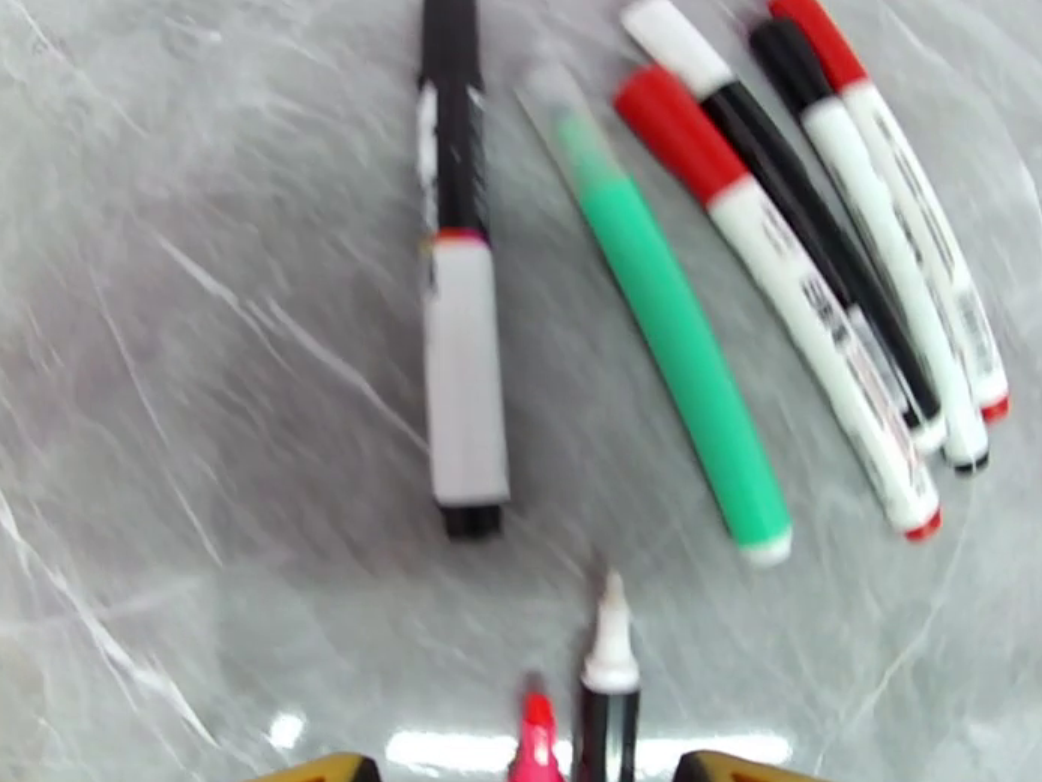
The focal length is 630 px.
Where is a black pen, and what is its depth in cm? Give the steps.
Position in the image: (464, 409)
Opposite edges: (424, 270), (491, 266)
Size in the image = √((491 - 424)² + (270 - 266)²) = 67 px
Physical size ≈ 1.5 cm
Distance = focal length · physical size / size in the image = 630 · 1.5 / 67 = 14.1 cm
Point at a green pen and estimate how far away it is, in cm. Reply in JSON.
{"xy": [673, 323], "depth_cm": 13.8}
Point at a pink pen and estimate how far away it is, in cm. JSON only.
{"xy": [536, 779], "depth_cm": 14.3}
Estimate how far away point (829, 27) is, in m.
0.132
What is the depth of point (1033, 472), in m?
0.166
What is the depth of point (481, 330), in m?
0.132
